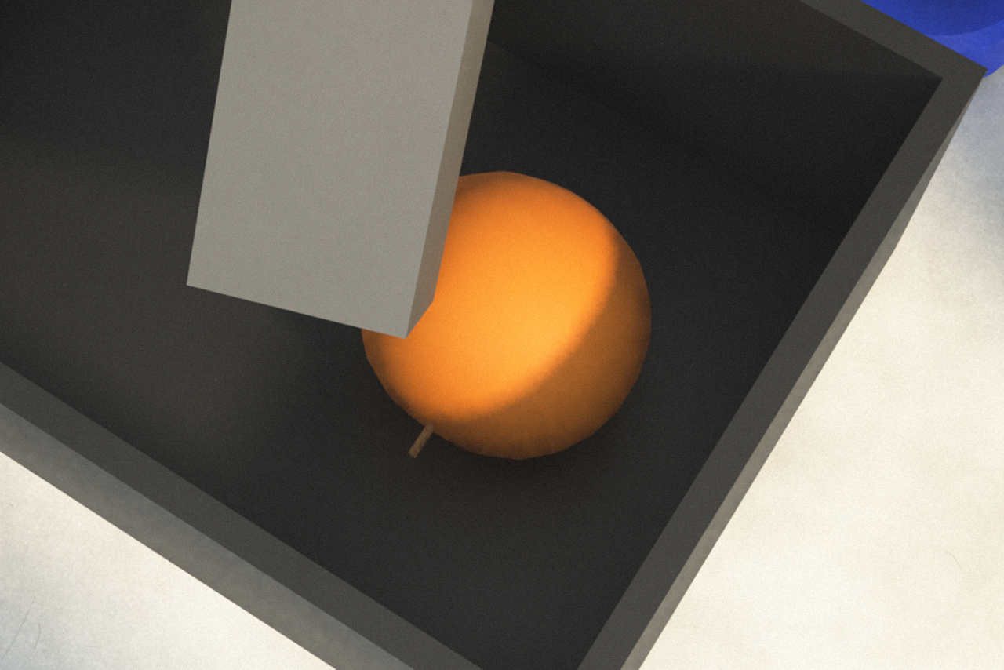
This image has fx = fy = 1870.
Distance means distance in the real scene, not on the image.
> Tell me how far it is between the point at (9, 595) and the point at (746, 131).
Estimated: 25.4 cm.
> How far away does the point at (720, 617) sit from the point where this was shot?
Roughly 54.0 cm.
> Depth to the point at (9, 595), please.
The depth is 54.4 cm.
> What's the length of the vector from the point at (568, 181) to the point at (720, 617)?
14.2 cm or so.
